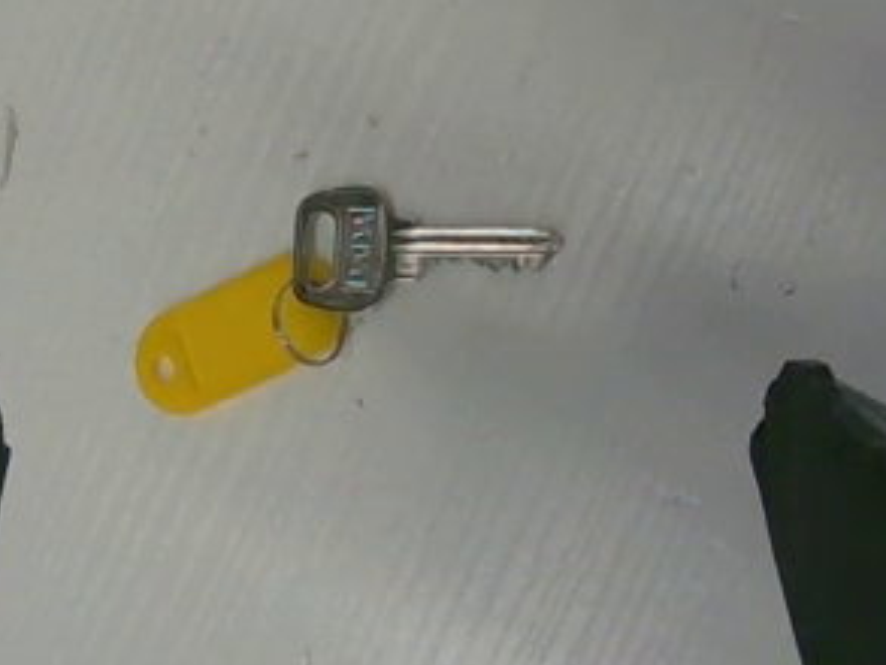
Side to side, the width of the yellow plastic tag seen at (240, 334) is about 22 millimetres.
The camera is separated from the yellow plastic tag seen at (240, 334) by 266 millimetres.
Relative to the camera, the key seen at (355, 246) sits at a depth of 257 millimetres.
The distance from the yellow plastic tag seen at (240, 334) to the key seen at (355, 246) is 31 millimetres.
